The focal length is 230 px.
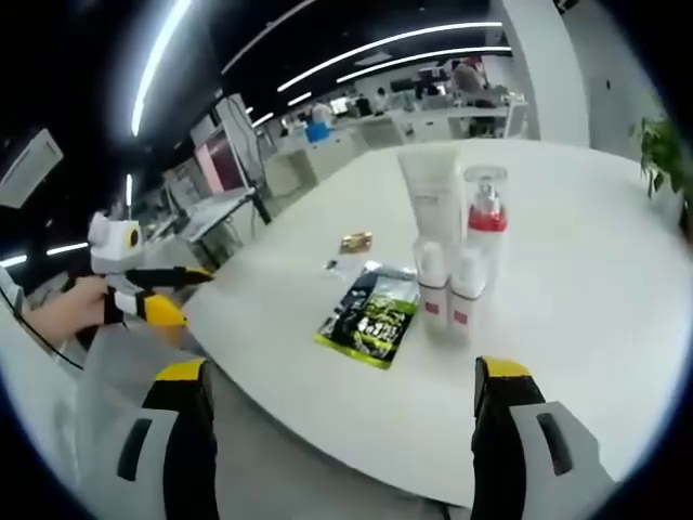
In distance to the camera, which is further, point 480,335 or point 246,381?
point 246,381

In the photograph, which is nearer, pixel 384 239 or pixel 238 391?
pixel 238 391

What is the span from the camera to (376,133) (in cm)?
190.2

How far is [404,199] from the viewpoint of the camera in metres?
0.542

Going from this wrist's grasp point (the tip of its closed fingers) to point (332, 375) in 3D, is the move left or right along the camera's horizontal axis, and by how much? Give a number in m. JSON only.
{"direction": "left", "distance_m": 0.022}

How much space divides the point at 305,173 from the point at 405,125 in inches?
69.48

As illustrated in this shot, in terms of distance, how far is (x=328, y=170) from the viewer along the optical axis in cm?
292.4

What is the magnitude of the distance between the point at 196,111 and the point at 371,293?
0.707 m

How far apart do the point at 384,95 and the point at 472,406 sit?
514.4cm

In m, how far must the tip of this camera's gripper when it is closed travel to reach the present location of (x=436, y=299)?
0.108

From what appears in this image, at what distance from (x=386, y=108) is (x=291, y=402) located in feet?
16.726

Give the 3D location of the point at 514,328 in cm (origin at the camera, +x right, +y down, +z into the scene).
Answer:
(19.7, 7.6, 20.0)

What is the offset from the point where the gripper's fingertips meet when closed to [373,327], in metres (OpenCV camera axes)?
(0.028, 0.028, 0.153)

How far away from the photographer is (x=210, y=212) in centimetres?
69.4

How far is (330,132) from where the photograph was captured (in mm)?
2979

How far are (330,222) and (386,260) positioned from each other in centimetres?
24.3

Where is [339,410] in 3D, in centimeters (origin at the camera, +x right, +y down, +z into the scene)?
(-0.3, 15.9, 21.0)

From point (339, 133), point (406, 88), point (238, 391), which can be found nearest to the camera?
point (238, 391)

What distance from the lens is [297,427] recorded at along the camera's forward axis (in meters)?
0.204

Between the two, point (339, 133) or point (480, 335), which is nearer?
point (480, 335)

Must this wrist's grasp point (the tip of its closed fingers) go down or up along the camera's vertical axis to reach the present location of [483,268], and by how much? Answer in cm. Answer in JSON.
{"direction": "up", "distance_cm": 5.0}

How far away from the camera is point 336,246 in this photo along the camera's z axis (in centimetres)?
47.7

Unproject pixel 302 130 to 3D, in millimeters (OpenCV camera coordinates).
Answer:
(-590, -1957, 2989)

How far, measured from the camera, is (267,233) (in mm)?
692

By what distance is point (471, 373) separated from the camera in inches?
7.41

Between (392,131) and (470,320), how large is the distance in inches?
80.10

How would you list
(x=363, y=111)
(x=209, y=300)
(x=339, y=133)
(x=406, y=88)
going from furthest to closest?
(x=363, y=111) → (x=406, y=88) → (x=339, y=133) → (x=209, y=300)
